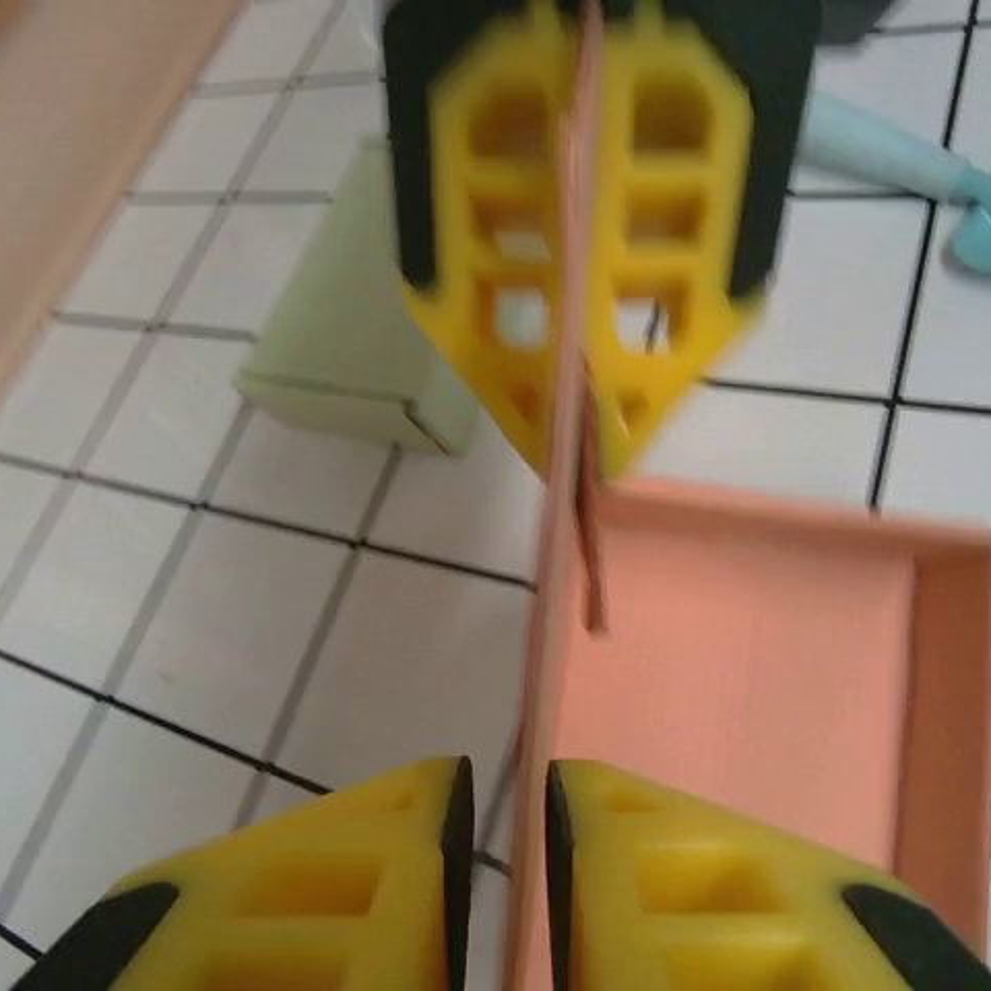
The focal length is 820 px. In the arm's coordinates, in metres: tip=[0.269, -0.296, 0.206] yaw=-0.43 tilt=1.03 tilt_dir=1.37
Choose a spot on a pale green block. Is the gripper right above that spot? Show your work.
Pale green block: pixel (343, 362)
Where the gripper would land: (726, 904)
Gap right in the picture ≈ -0.129 m
Gap up in the picture ≈ 0.212 m
Picture right, in the arm's axes = (cos(yaw), sin(yaw)) = (cos(-0.43), sin(-0.43)) = (0.909, -0.417)
Picture up, in the arm's axes = (-sin(yaw), cos(yaw)) = (0.417, 0.909)
Move = gap right × picture right + gap up × picture up = -0.129 × (0.909, -0.417) + 0.212 × (0.417, 0.909) = (-0.029, 0.247) m
Goal = tip + move = (0.269, -0.296) + (-0.029, 0.247) = (0.240, -0.049) m
Length of the move = √((-0.029)² + 0.247²) = 0.249 m
Lined up (within 0.02 m)? 0.249 ≥ 0.02, so no
